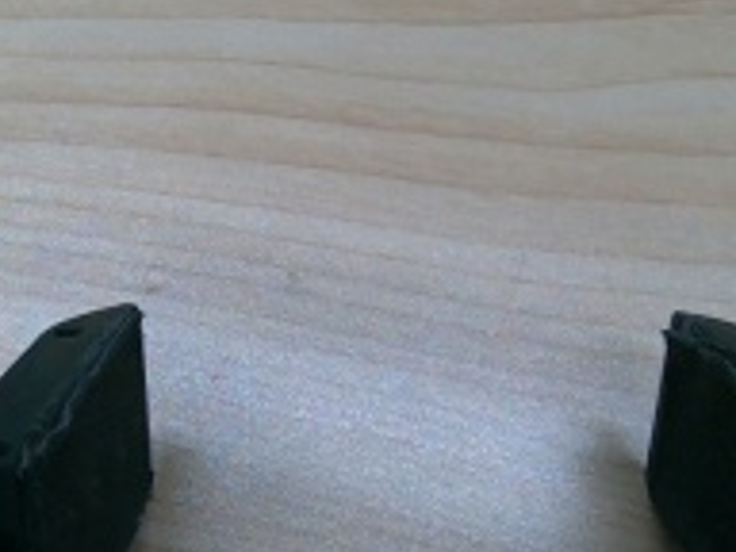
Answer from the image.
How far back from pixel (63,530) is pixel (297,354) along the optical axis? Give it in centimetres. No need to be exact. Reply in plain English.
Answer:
by 5 centimetres
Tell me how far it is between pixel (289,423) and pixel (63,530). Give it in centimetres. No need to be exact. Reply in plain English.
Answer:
roughly 4 centimetres
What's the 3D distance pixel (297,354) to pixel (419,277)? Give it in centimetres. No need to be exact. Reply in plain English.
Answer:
Roughly 2 centimetres in a straight line.
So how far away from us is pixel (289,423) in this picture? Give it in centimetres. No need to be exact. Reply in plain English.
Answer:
11 centimetres, roughly.
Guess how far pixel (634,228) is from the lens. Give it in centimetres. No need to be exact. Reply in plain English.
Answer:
Somewhere near 13 centimetres.
